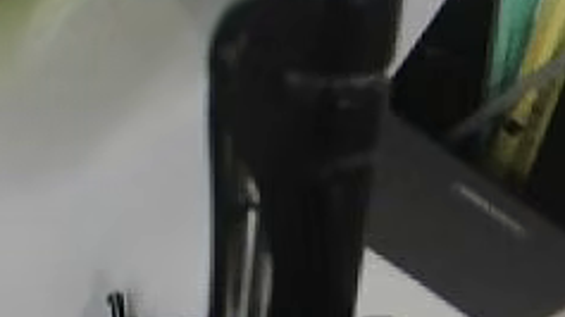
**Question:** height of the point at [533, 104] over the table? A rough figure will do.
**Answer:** Its height is 6 centimeters.

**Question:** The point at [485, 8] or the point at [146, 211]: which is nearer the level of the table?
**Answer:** It's the point at [146, 211].

